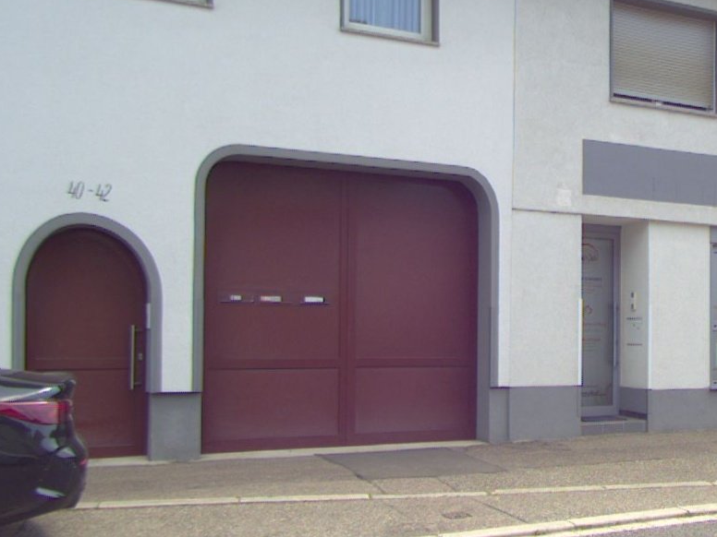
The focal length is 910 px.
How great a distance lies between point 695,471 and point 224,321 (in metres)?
4.97

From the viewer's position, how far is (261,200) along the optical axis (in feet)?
32.9

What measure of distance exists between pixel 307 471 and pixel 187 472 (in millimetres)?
1012

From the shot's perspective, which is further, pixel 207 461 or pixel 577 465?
pixel 207 461

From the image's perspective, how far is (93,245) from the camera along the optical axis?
30.9ft

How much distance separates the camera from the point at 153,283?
9.28 meters

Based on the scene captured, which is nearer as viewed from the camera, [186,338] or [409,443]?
[186,338]

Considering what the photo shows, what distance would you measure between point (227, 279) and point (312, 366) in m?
1.25

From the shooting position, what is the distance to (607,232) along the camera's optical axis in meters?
11.7

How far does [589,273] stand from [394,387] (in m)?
3.18

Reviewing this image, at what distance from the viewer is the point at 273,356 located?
9943 mm

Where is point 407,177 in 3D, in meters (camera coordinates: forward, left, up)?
(10.48, -0.57, 1.00)

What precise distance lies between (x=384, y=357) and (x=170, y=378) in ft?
7.54

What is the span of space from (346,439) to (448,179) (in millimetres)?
3071

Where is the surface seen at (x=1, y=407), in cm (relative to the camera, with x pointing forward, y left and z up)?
(562, 198, -77)

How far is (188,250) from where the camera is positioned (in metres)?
9.35

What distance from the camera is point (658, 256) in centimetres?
1110

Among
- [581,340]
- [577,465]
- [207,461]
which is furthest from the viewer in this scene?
[581,340]

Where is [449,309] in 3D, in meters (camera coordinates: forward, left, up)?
(10.53, -1.06, -0.46)

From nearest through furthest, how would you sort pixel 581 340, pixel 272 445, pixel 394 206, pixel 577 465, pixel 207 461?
1. pixel 577 465
2. pixel 207 461
3. pixel 272 445
4. pixel 394 206
5. pixel 581 340

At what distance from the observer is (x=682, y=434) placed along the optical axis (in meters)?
10.2

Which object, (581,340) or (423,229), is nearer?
(423,229)

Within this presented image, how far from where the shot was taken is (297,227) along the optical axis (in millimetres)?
10081
